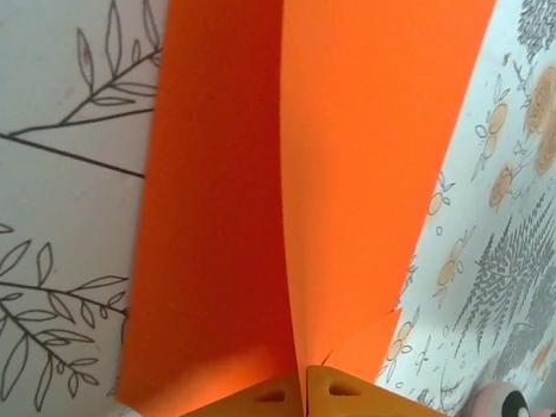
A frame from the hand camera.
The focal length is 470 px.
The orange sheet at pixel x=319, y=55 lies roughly 0.066 metres from the fingertips.
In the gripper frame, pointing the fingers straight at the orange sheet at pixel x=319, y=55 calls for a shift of 0.002 metres right and 0.061 metres up.
